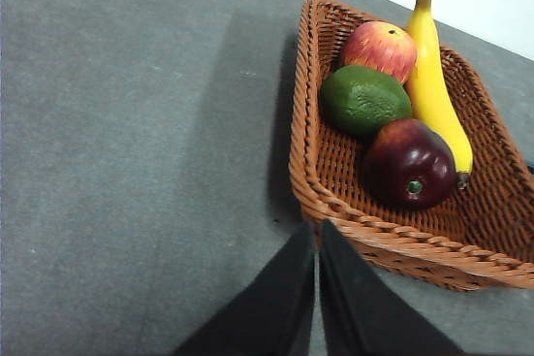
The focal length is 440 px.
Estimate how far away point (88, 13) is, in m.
0.37
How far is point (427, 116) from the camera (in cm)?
38.8
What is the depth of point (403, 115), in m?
0.36
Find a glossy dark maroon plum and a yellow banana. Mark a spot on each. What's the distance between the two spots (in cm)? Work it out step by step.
Glossy dark maroon plum: at (409, 165), depth ≈ 29.4 cm
Yellow banana: at (433, 88), depth ≈ 41.1 cm
Gap in the image plane ≈ 7.7 cm
Depth gap = 41.1 - 29.4 = 11.7 cm
Total distance = √(gap in the image plane² + depth gap²) = √(7.7² + 11.7²) = 14.0 cm
